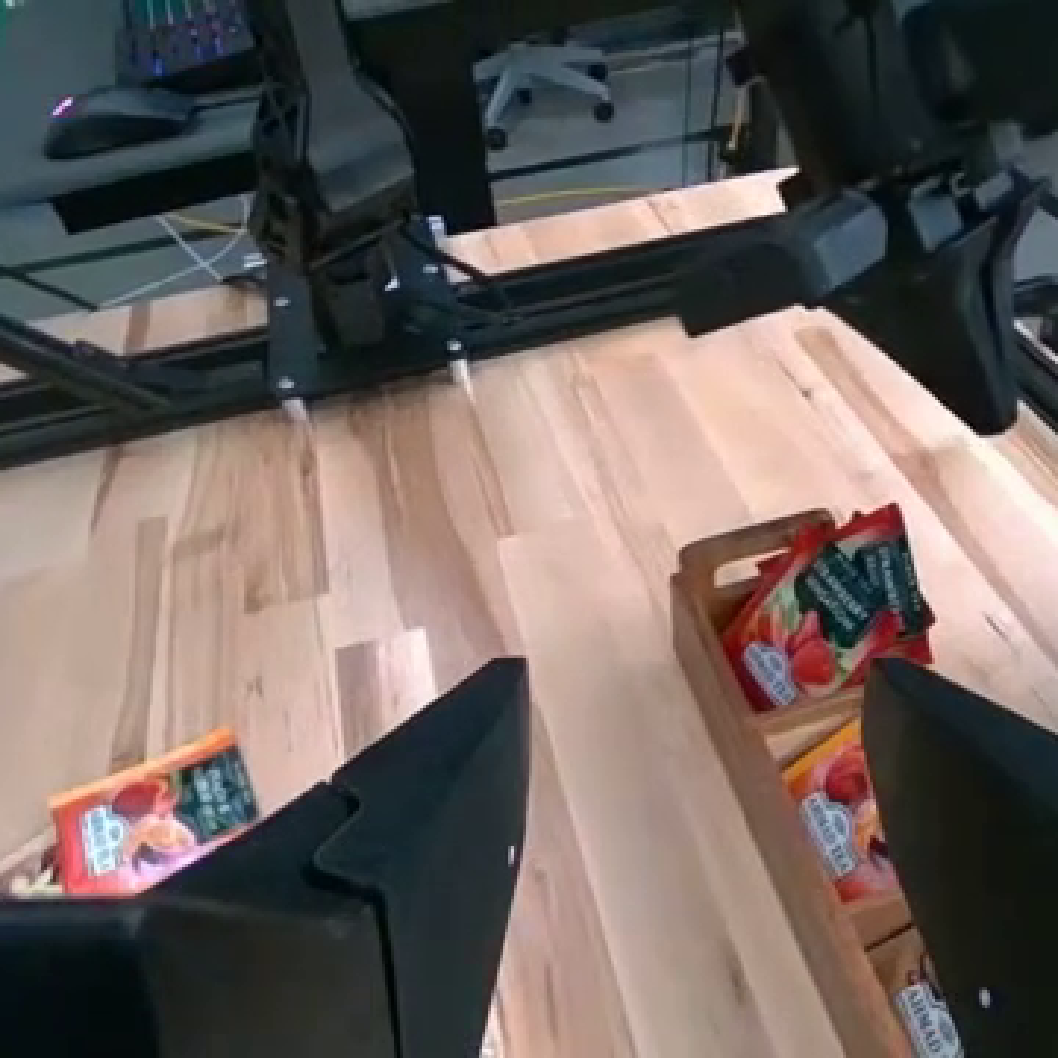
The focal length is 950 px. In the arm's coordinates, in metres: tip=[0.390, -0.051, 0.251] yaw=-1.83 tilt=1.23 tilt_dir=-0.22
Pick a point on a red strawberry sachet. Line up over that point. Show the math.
Red strawberry sachet: at (836, 612)
Where the gripper would land: below the picture
Offset right in the picture: about 0.049 m
Offset up in the picture: about 0.186 m
Picture right, in the arm's axes = (cos(yaw), sin(yaw)) = (cos(-1.83), sin(-1.83)) = (-0.256, -0.967)
Picture up, in the arm's axes = (-sin(yaw), cos(yaw)) = (0.967, -0.256)
Move = offset right * picture right + offset up * picture up = 0.049 * (-0.256, -0.967) + 0.186 * (0.967, -0.256) = (0.167, -0.095) m
Goal = tip + move = (0.390, -0.051) + (0.167, -0.095) = (0.557, -0.146) m
Distance to move = sqrt(0.167^2 + (-0.095)^2) = 0.192 m
Lined up already (within 0.02 m)? 0.192 >= 0.02, so no
